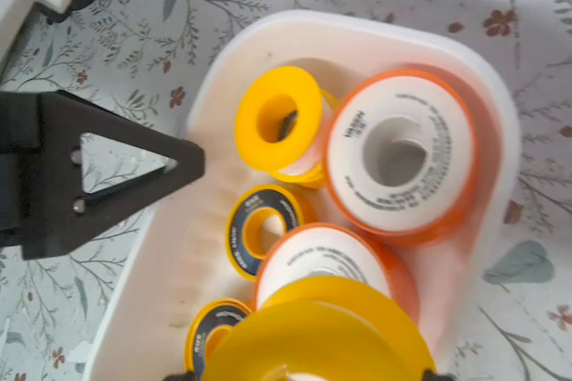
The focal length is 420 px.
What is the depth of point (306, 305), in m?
0.093
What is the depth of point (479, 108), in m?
0.176
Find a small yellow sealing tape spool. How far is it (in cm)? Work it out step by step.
Location: (269, 200)
Edges: (228, 257), (295, 192)
Span in pixels = √((295 - 228)² + (257 - 192)²) = 93 px
Real span ≈ 5.4 cm
Distance = focal length · real span / span in pixels = 420 · 5.4 / 93 = 24.4 cm
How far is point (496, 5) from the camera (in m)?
0.240
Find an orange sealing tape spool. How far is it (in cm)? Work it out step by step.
Location: (401, 151)
Edges: (402, 70), (402, 246)
Span in pixels = 246 - 70 = 176 px
Real span ≈ 7.7 cm
Distance = focal length · real span / span in pixels = 420 · 7.7 / 176 = 18.4 cm
